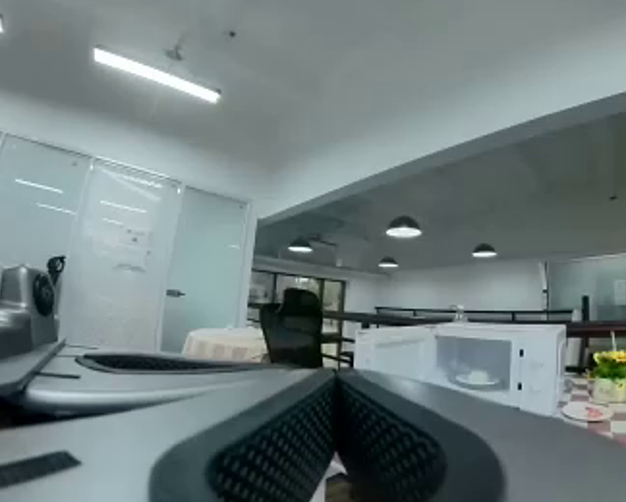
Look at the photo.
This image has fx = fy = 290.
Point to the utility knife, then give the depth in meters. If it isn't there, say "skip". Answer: skip
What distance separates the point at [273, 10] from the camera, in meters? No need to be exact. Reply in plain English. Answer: 2.4 metres from the camera.
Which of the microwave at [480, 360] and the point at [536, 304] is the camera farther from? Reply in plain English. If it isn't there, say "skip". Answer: I think the point at [536, 304].
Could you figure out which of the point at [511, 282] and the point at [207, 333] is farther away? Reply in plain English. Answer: The farther one is the point at [511, 282].
